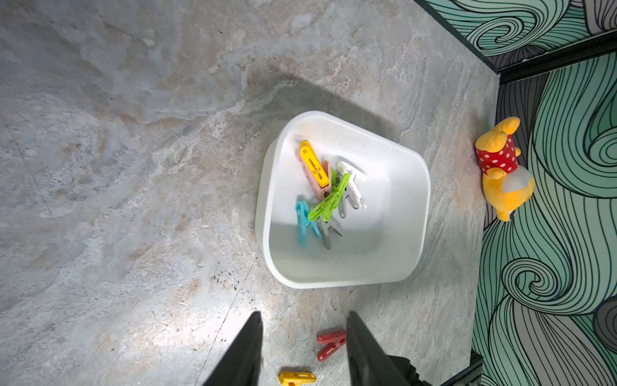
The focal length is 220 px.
Prompt: Which is closer to the hand's fingertips, the white storage box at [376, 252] or the green clothespin at [326, 206]?
1: the green clothespin
2: the white storage box
Response: 1: the green clothespin

